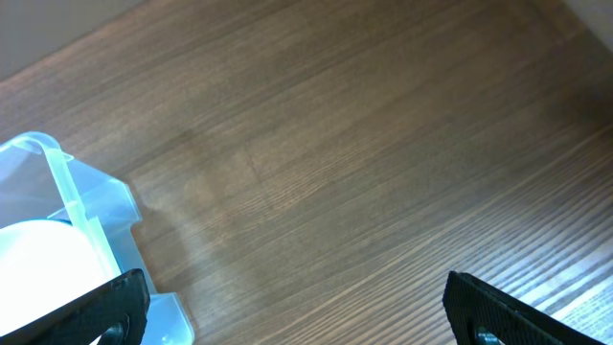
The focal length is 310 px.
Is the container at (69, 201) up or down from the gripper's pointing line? down
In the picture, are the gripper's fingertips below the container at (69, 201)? yes
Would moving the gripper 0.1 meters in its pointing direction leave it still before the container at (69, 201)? yes
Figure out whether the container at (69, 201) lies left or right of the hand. left
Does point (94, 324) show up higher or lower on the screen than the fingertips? lower
